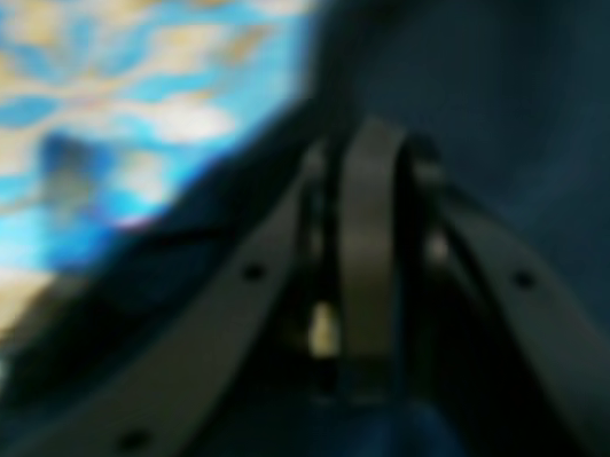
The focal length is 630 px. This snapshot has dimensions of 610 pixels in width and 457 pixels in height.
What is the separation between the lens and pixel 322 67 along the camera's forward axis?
16.4 centimetres

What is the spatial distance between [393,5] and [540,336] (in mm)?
115

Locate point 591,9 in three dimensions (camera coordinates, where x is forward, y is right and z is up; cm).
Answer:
(16.9, 8.2, 6.3)

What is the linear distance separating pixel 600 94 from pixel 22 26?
153 millimetres

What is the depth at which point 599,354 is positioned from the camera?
0.07 m

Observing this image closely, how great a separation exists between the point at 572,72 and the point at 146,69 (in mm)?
116

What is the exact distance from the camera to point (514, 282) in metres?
0.08

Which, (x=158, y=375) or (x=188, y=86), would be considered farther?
(x=188, y=86)

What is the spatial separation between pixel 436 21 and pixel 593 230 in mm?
81

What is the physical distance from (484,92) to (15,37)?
11.7cm

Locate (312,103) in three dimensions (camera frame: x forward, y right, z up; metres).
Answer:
(0.164, 0.003, 0.033)

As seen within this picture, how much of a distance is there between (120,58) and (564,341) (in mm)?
129

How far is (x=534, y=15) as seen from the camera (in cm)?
16.7

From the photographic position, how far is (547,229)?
0.18 metres

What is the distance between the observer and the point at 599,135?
178 millimetres

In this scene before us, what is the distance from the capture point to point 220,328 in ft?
0.24

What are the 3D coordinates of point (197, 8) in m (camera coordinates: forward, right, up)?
(0.159, -0.026, 0.054)

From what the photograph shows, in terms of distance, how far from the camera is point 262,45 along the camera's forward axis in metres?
0.16

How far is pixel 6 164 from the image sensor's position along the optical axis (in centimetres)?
16.0
